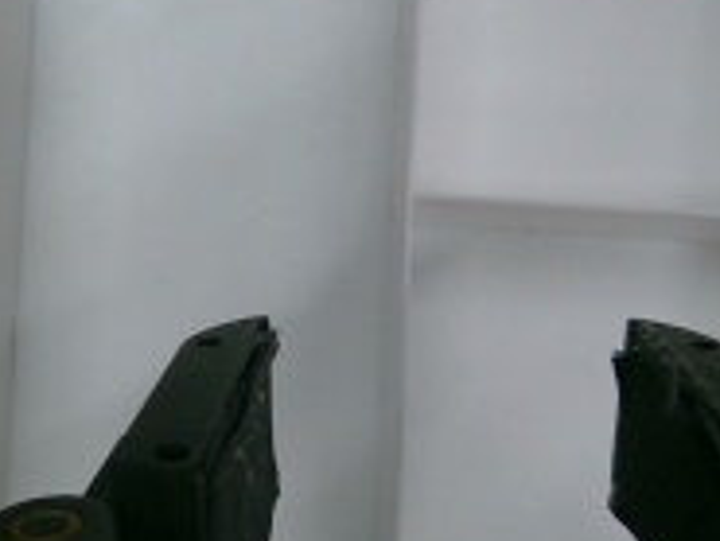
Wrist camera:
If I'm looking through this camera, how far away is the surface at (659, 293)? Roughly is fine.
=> 17 centimetres
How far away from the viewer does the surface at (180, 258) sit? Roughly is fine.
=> 17 centimetres
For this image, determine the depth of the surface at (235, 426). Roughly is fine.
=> 8 centimetres
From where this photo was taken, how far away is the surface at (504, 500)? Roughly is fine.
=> 17 centimetres
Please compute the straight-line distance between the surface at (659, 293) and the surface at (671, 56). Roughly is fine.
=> 5 centimetres
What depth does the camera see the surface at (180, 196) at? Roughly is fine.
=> 17 centimetres
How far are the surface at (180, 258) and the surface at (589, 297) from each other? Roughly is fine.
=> 8 centimetres
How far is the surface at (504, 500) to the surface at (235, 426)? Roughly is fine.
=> 10 centimetres
